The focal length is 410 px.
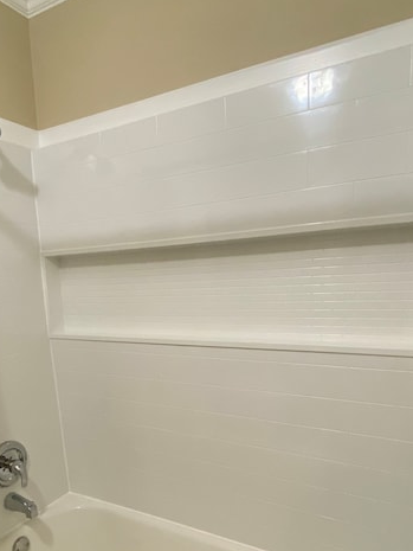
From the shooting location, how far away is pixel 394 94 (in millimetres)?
1181

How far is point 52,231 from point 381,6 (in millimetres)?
1266

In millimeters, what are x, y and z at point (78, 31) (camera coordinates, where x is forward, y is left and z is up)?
(1683, 491, 887)

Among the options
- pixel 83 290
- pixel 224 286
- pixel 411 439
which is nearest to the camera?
pixel 411 439

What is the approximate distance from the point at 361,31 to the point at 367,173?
0.37 metres

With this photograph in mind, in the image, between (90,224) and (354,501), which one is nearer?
(354,501)

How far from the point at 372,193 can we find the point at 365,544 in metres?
1.04

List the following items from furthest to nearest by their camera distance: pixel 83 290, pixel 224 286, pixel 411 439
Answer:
pixel 83 290, pixel 224 286, pixel 411 439

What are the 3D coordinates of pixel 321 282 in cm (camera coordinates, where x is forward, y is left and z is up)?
(131, -35, -4)

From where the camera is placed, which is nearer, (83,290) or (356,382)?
(356,382)

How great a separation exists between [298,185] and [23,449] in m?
1.39

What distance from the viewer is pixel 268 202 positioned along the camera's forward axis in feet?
4.29

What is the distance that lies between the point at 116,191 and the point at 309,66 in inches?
28.1

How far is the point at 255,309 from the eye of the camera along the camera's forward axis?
4.60ft

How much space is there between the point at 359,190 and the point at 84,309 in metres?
1.13

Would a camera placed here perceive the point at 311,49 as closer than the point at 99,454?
Yes

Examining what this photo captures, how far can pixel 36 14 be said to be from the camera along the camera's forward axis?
1.77 metres

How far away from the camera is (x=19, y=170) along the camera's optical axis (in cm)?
166

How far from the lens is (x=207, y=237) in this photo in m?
1.38

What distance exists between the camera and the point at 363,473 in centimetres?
119

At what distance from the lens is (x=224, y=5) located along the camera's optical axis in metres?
1.43

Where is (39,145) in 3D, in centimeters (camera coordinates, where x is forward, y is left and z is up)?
(175, 70, 51)

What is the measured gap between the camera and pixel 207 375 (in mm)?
1411
